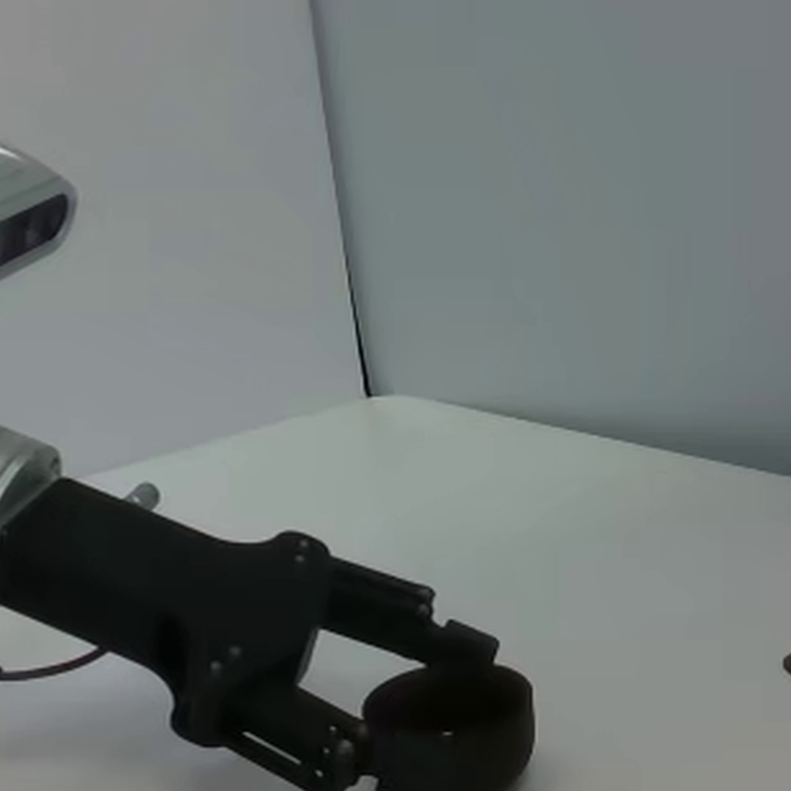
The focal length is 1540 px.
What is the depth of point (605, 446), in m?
0.804
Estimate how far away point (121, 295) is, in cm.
90.2
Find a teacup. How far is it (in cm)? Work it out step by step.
Position in the image: (444, 733)
Edges: (366, 744), (532, 734)
Size in the image = sqrt((532 - 366)^2 + (744 - 734)^2) = 166 px
Real size: about 4.9 cm
Depth = focal length * real size / size in the image = 1540 * 4.9 / 166 = 45.5 cm
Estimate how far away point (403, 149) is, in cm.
90.7
